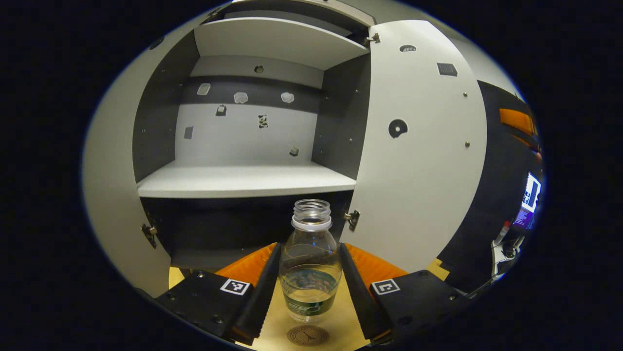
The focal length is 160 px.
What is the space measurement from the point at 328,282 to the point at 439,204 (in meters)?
0.20

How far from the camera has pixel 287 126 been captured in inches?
18.98

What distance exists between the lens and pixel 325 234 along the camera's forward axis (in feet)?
0.39

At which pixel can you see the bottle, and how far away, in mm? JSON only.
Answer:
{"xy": [310, 263], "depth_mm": 108}

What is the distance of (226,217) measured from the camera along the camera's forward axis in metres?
0.39

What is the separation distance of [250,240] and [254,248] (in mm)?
33

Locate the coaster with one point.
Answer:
[307, 336]

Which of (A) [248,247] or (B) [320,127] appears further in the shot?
(B) [320,127]

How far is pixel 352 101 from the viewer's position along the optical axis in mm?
352

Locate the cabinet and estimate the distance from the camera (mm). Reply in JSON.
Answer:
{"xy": [243, 180], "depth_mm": 251}

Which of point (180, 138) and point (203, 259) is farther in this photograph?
point (180, 138)

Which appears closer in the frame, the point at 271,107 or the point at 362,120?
the point at 362,120

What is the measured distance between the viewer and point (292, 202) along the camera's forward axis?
51.9 cm

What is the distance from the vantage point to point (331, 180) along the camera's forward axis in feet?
1.05

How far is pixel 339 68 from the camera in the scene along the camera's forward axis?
387 millimetres

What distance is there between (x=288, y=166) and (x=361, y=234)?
0.27m

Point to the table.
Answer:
(273,321)

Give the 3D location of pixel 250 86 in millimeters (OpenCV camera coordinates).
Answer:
(-187, -319, 375)

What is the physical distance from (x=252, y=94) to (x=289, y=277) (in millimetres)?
507

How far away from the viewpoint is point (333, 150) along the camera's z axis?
432 mm

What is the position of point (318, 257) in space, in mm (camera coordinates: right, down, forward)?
(5, 72, 110)
